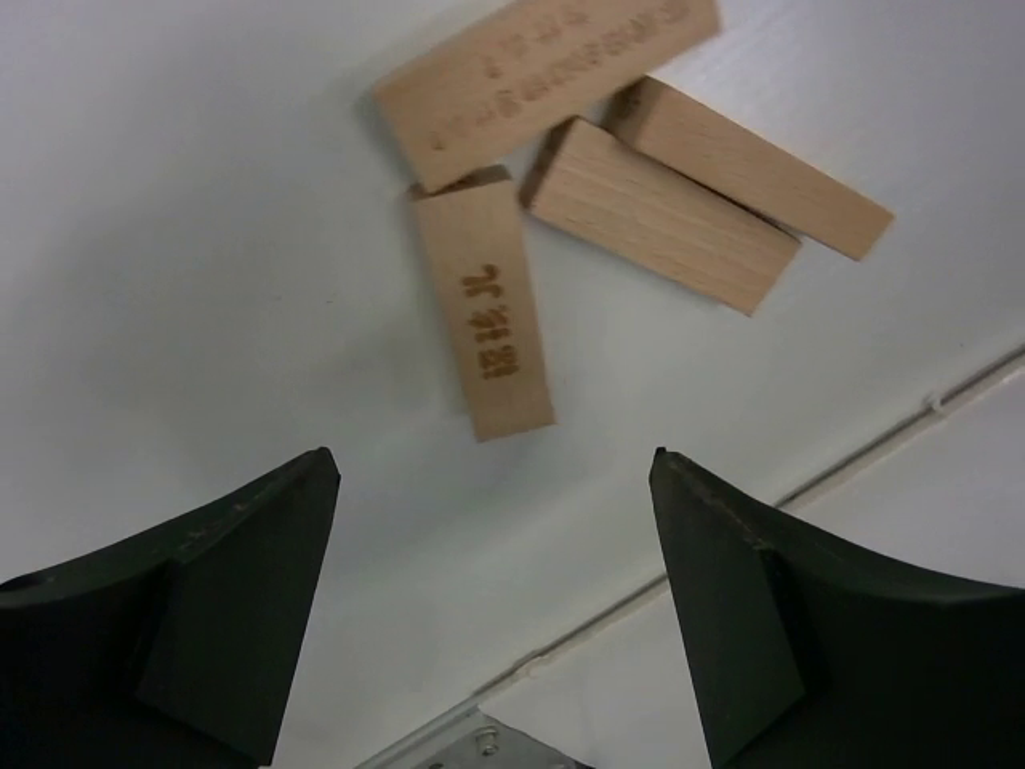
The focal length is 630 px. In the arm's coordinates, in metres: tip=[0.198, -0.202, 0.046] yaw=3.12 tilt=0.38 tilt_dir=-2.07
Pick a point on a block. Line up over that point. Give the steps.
Block: at (538, 60)
Going straight down, the gripper lands at: (473, 393)
Error right in the picture ≈ 0.017 m
Error up in the picture ≈ 0.083 m
Picture right, in the arm's axes = (cos(yaw), sin(yaw)) = (cos(3.12), sin(3.12)) = (-1.000, 0.022)
Picture up, in the arm's axes = (-sin(yaw), cos(yaw)) = (-0.022, -1.000)
Move = error right × picture right + error up × picture up = 0.017 × (-1.000, 0.022) + 0.083 × (-0.022, -1.000) = (-0.019, -0.083) m
Goal = tip + move = (0.198, -0.202) + (-0.019, -0.083) = (0.179, -0.285) m
Distance to move = √((-0.019)² + (-0.083)²) = 0.085 m
Lined up to begin with (within 0.02 m)? 0.085 ≥ 0.02, so no
